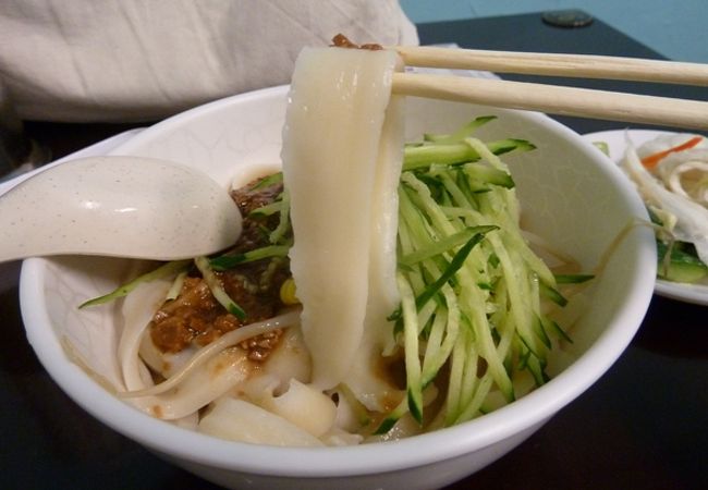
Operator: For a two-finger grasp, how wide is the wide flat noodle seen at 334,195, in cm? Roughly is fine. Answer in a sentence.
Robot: I'd put it at 3 centimetres.
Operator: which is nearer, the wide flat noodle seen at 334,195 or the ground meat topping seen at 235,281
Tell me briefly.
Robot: the wide flat noodle
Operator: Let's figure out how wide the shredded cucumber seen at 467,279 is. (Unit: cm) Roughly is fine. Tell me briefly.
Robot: Probably around 6 centimetres.
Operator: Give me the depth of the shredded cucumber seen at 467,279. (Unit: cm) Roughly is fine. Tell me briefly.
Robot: Approximately 26 centimetres.
